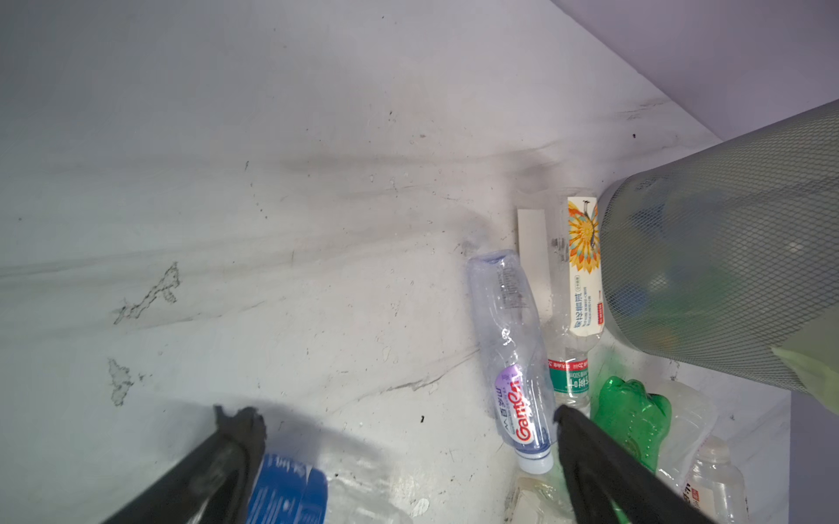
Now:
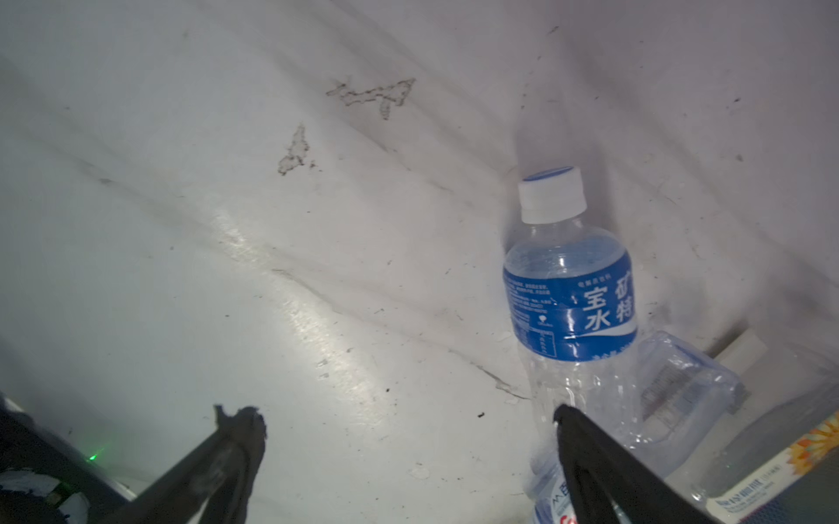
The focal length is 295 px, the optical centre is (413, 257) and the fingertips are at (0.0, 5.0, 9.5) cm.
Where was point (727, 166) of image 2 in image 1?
[420, 144]
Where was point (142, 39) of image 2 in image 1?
out of view
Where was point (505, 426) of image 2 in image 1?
[446, 409]
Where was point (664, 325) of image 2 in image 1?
[476, 251]
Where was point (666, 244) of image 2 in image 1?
[430, 209]
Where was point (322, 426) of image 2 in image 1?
out of view
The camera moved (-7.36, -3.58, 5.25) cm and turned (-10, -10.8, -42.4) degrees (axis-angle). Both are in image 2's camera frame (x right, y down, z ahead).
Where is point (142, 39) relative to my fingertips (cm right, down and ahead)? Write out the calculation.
In image 1: out of view, so can't triangulate
Depth by eye ≈ 14.4 cm
Right of the camera ≈ -13.3 cm
Down from the camera ≈ -10.0 cm
Offset = (right, down, depth) - fingertips = (-13.3, -10.0, 14.4) - (0.0, 5.0, 9.5) = (-13.3, -15.0, 4.9) cm
Between the fingers? no
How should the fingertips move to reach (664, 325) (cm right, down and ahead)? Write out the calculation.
In image 1: (476, 251)
Lens distortion: small
Without the rotation = (476, 251) rotated by (10, 10.8, 42.4) degrees = (538, 270)
Parallax in x = 538 - 664 = -126 px
Pixels from centre = 538 - 413 = 125 px
Depth = (focal length * move right - pixels from centre * move ahead) / parallax = (295 * (-7.36) - 125 * 5.25) / (-126) = (-2171.2 - 656.25) / (-126) = -2827.45 / (-126) = 22.4 cm
Right of the camera ≈ 19.1 cm
Down from the camera ≈ 4.9 cm
Offset = (right, down, depth) - fingertips = (19.1, 4.9, 22.4) - (0.0, 5.0, 9.5) = (19.1, -0.1, 12.9) cm
Between the fingers? no
